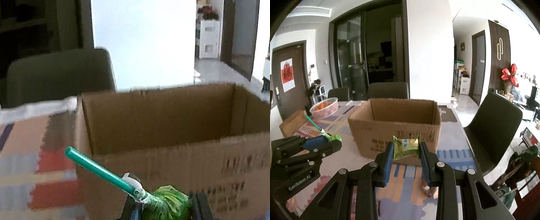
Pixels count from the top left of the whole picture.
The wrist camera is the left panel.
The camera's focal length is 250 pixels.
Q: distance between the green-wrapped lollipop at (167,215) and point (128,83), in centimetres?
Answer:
141.9
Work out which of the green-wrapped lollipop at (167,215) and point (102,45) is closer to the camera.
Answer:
green-wrapped lollipop at (167,215)
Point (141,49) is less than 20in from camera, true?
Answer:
No.
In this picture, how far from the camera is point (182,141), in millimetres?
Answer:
377
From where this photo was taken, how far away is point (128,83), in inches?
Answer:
59.4
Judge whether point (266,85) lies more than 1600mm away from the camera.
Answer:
Yes.
